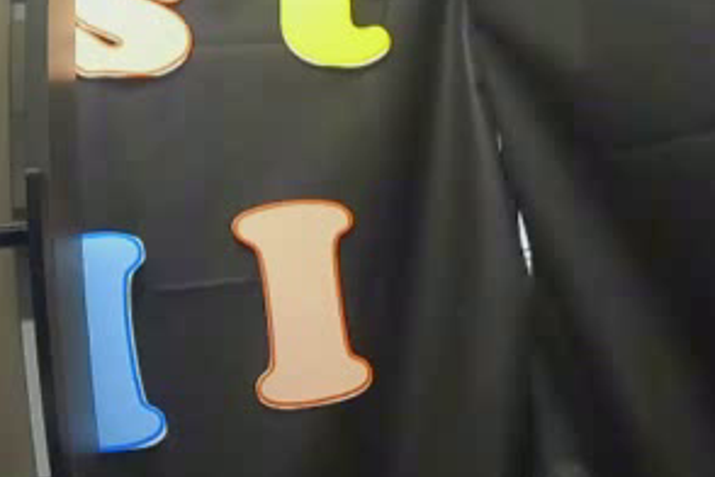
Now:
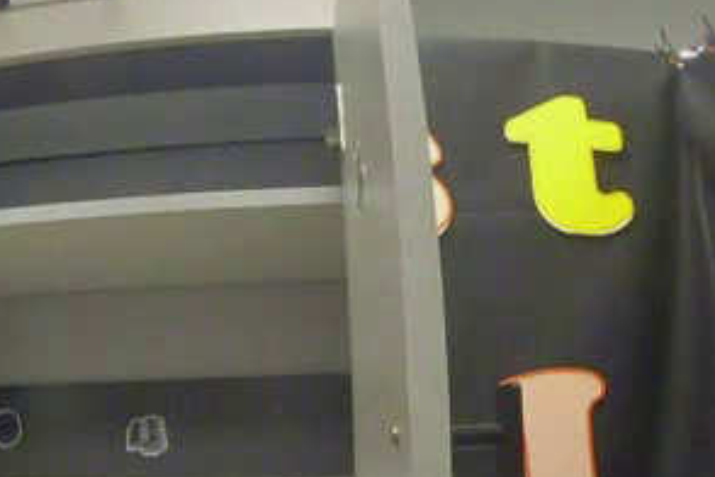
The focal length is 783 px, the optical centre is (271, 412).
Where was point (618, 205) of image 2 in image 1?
[373, 39]
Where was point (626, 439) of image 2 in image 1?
[378, 276]
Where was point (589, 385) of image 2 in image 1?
[335, 218]
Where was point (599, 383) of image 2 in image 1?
[345, 216]
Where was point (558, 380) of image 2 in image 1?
[299, 212]
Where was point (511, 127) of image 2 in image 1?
out of view
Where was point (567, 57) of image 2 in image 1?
out of view
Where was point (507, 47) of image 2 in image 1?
out of view
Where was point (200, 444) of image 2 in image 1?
out of view
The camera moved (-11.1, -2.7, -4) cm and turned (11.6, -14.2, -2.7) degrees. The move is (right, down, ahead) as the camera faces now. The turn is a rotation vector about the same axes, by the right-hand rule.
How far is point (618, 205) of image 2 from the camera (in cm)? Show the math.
In image 1: (373, 39)
Lens distortion: too large to triangulate
Estimated depth ≈ 114.2 cm
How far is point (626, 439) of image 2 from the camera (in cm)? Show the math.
In image 1: (378, 276)
Lens distortion: too large to triangulate
Estimated depth ≈ 110.3 cm
